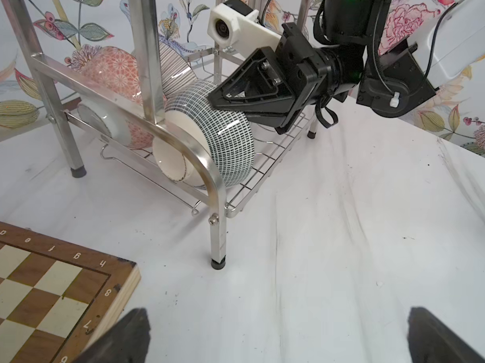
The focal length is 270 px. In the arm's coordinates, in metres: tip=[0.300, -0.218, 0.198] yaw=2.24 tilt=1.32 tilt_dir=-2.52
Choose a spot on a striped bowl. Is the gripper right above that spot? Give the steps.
Striped bowl: at (176, 69)
Spot straight below the gripper: below the image
Error right in the image ≈ -0.115 m
Error up in the image ≈ 0.290 m
Image right, in the arm's axes = (cos(yaw), sin(yaw)) = (cos(2.24), sin(2.24)) = (-0.620, 0.784)
Image up, in the arm's axes = (-sin(yaw), cos(yaw)) = (-0.784, -0.620)
Move = error right · image right + error up · image up = -0.115 · (-0.620, 0.784) + 0.290 · (-0.784, -0.620) = (-0.156, -0.270) m
New position = tip + move = (0.300, -0.218) + (-0.156, -0.270) = (0.144, -0.488) m
Length of the move = √((-0.156)² + (-0.270)²) = 0.312 m
Lined up (within 0.02 m)? 0.312 ≥ 0.02, so no
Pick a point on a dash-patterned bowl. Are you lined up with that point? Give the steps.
Dash-patterned bowl: at (227, 139)
Spot straight below the gripper: below the image
Error right in the image ≈ -0.037 m
Error up in the image ≈ 0.177 m
Image right, in the arm's axes = (cos(yaw), sin(yaw)) = (cos(2.24), sin(2.24)) = (-0.620, 0.784)
Image up, in the arm's axes = (-sin(yaw), cos(yaw)) = (-0.784, -0.620)
Move = error right · image right + error up · image up = -0.037 · (-0.620, 0.784) + 0.177 · (-0.784, -0.620) = (-0.116, -0.139) m
New position = tip + move = (0.300, -0.218) + (-0.116, -0.139) = (0.184, -0.357) m
Length of the move = √((-0.116)² + (-0.139)²) = 0.181 m
Lined up (within 0.02 m)? 0.181 ≥ 0.02, so no
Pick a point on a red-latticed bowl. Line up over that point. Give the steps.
Red-latticed bowl: at (112, 69)
Spot straight below the gripper: below the image
Error right in the image ≈ -0.164 m
Error up in the image ≈ 0.236 m
Image right, in the arm's axes = (cos(yaw), sin(yaw)) = (cos(2.24), sin(2.24)) = (-0.620, 0.784)
Image up, in the arm's axes = (-sin(yaw), cos(yaw)) = (-0.784, -0.620)
Move = error right · image right + error up · image up = -0.164 · (-0.620, 0.784) + 0.236 · (-0.784, -0.620) = (-0.083, -0.275) m
New position = tip + move = (0.300, -0.218) + (-0.083, -0.275) = (0.217, -0.493) m
Length of the move = √((-0.083)² + (-0.275)²) = 0.287 m
Lined up to begin with (within 0.02 m)? 0.287 ≥ 0.02, so no
